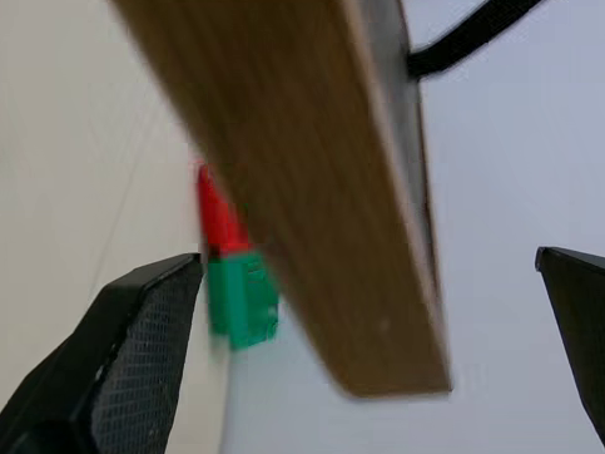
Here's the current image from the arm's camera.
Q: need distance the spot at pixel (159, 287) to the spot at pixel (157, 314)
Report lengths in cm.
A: Looks like 0.4 centimeters.
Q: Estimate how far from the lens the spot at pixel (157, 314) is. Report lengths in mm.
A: Its depth is about 77 millimeters.
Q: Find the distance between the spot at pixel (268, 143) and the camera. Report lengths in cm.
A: The depth is 8.1 centimeters.
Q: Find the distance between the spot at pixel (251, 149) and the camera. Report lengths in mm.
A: Maybe 81 millimeters.
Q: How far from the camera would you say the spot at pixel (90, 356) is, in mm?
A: Approximately 64 millimeters.
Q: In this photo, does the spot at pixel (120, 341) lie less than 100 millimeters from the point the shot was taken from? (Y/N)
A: Y
